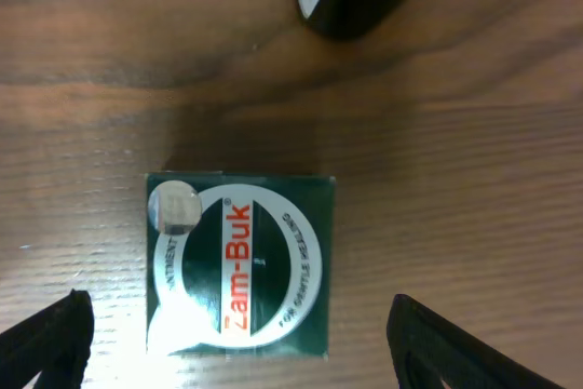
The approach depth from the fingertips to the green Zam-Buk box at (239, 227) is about 2.8 cm.
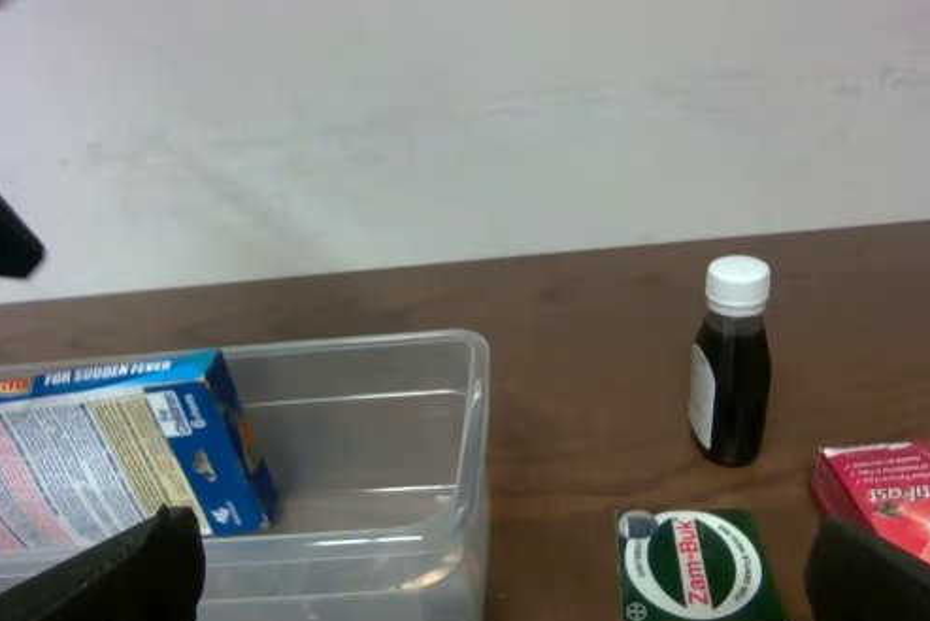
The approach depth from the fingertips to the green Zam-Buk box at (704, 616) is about 10.0 cm.
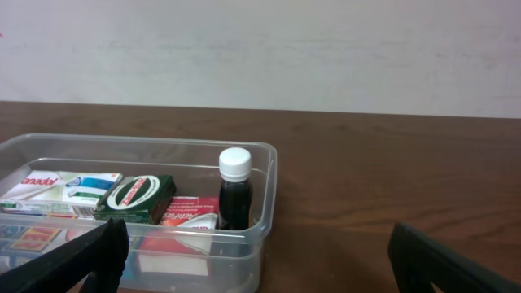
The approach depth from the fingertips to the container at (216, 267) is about 8.8 cm.
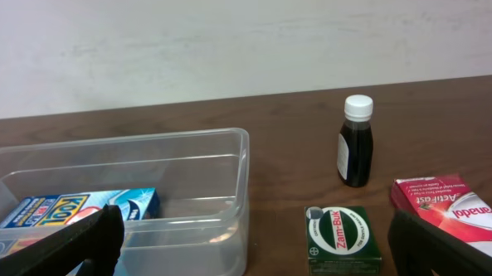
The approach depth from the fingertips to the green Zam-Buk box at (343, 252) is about 10.1 cm.
